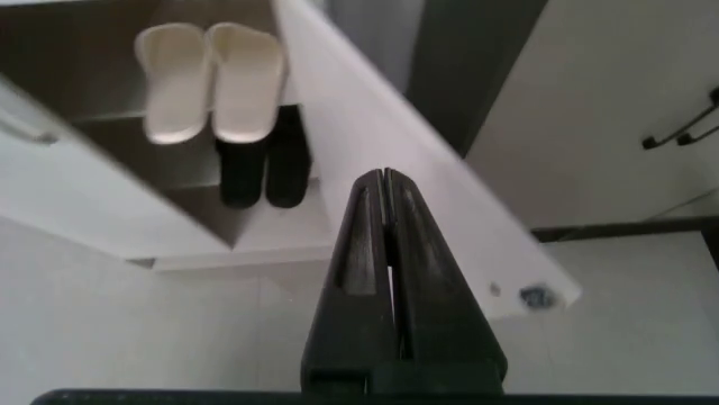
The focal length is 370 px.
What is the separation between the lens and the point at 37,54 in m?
0.51

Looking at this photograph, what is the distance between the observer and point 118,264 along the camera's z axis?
3.426 ft

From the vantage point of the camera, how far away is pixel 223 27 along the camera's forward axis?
1.579ft

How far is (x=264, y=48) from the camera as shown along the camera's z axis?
0.49m

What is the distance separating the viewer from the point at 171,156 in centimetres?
72.7

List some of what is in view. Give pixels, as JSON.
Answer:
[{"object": "door", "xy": [337, 101]}]

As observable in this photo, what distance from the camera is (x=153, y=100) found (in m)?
0.48

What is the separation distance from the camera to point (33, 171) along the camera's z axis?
0.48m

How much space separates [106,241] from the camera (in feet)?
2.62
